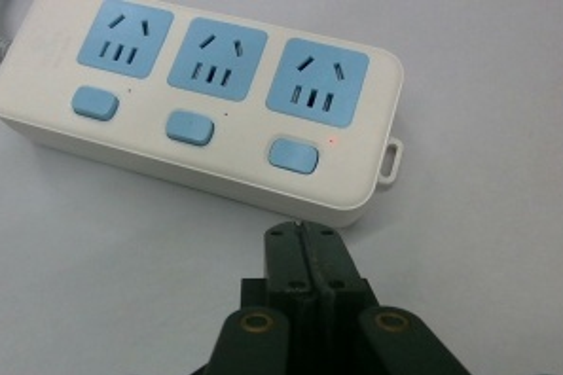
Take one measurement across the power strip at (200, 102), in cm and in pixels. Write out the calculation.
Actual size ≈ 17.7 cm
Edges: (4, 59), (402, 147)
Apparent size = sqrt((402 - 4)^2 + (147 - 59)^2) = 408 px
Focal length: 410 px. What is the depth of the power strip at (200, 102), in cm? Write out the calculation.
Distance = focal length * actual size / apparent size = 410 * 17.7 / 408 = 17.8 cm
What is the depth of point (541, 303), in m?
0.164
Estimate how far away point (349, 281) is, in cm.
8.4
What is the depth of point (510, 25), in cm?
19.7
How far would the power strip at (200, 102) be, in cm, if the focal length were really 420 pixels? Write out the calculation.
Distance = focal length * actual size / apparent size = 420 * 17.7 / 408 = 18.2 cm
